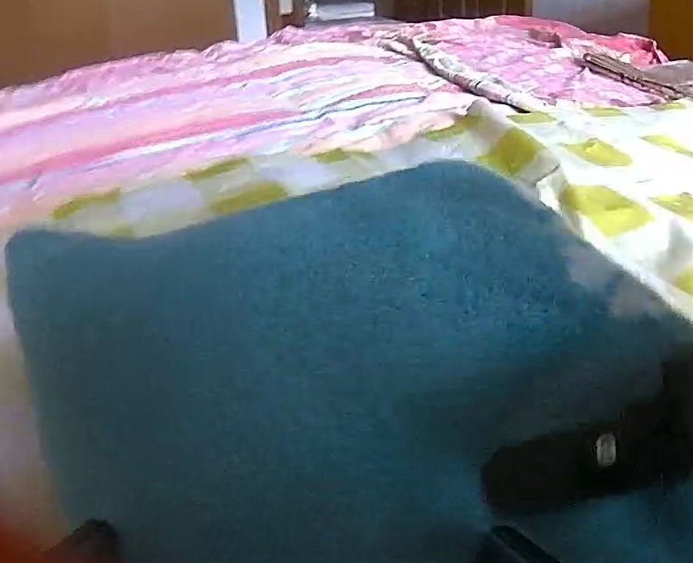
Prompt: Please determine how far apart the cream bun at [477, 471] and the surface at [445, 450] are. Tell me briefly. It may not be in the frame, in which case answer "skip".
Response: skip

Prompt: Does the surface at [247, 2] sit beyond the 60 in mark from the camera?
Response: yep

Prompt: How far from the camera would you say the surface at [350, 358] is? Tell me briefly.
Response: The range from the camera to the surface at [350, 358] is 7.7 in.

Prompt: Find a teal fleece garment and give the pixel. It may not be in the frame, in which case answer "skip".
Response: [294, 369]

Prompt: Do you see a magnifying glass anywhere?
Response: nope

